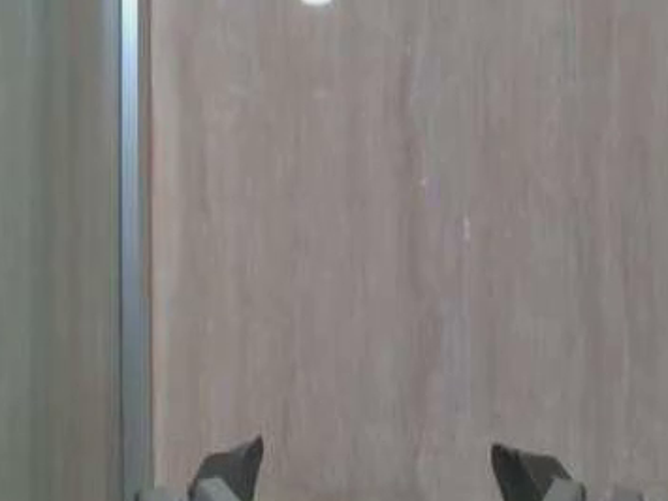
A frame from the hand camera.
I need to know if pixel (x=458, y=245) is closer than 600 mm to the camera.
No.

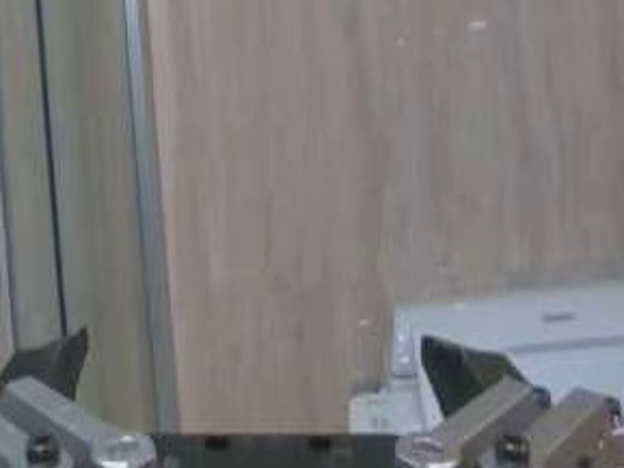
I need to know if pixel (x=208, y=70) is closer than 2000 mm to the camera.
Yes.

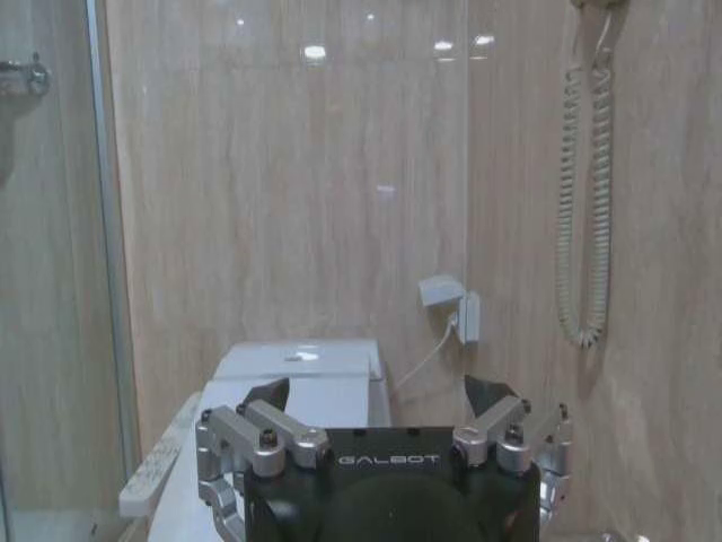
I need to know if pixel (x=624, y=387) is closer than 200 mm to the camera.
No.

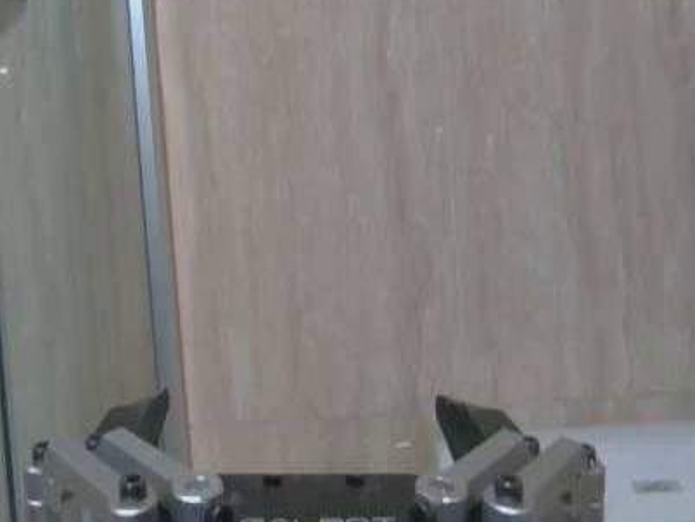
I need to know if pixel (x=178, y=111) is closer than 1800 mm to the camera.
Yes.

